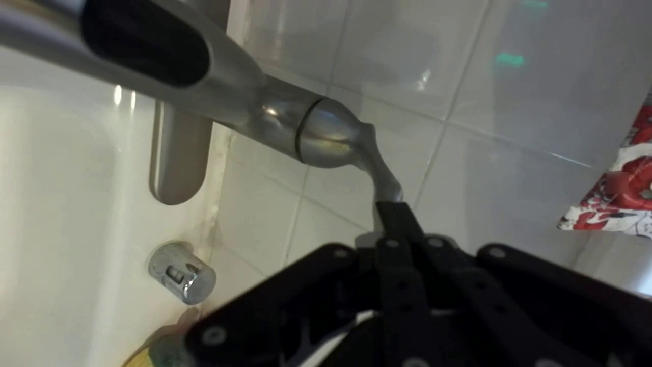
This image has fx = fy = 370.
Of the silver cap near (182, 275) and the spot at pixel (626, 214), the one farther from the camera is the silver cap near (182, 275).
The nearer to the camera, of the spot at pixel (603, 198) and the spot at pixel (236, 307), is the spot at pixel (236, 307).
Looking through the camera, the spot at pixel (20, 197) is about 37 cm away.
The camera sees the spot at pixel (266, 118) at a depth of 26 cm.
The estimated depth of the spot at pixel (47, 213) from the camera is 38 cm.
